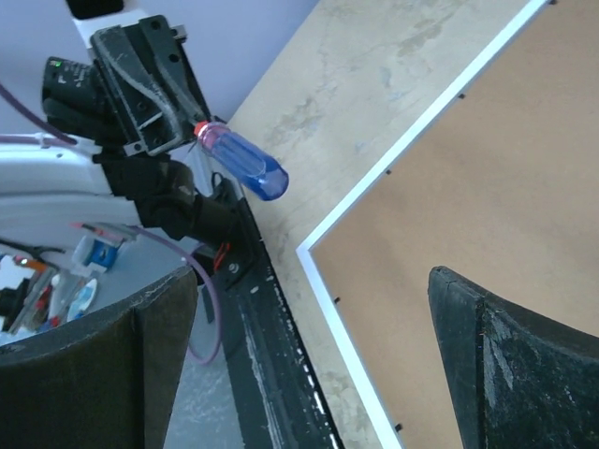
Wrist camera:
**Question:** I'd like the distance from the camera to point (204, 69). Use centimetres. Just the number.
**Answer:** 73.2

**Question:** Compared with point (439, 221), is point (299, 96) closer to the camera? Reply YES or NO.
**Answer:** NO

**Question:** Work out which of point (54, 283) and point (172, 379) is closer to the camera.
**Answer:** point (172, 379)

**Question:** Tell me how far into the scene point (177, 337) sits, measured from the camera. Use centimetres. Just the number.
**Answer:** 12.7

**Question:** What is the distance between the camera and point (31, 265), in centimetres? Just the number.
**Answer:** 142.3

